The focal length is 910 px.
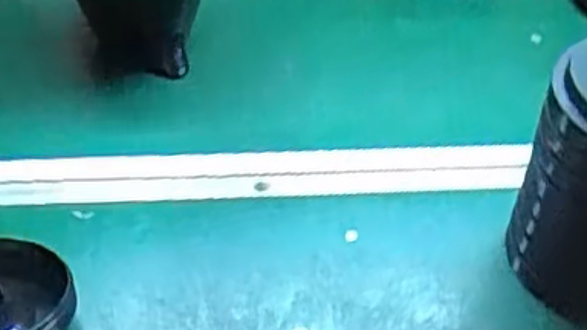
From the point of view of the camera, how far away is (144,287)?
61.2 centimetres

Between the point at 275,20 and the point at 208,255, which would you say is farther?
the point at 275,20

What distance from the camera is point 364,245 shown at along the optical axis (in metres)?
0.656

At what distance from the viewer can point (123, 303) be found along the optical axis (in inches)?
23.59

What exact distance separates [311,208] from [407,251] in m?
0.081

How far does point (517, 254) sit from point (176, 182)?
26.6cm

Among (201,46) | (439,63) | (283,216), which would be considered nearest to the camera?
(283,216)

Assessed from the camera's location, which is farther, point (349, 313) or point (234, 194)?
point (234, 194)

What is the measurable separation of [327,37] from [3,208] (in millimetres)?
363

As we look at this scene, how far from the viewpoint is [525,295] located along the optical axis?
2.051 ft

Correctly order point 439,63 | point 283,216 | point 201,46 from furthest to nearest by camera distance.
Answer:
point 439,63 → point 201,46 → point 283,216

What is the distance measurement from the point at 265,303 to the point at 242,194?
0.107 m

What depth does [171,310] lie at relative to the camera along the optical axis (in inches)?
23.65

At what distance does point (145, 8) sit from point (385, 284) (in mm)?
419

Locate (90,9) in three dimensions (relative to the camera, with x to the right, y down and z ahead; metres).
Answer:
(-0.200, -0.153, 0.907)

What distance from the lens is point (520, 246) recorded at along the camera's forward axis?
677 millimetres

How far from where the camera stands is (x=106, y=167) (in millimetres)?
683

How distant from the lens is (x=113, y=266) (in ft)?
2.041

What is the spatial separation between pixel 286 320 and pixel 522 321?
0.520 feet

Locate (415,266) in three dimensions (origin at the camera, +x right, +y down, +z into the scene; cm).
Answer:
(8.6, 7.2, 63.5)

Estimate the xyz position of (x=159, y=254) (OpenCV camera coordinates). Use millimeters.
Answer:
(-94, 63, 637)

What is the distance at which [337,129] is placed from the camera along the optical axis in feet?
2.993

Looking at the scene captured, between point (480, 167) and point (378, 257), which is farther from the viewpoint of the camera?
point (480, 167)
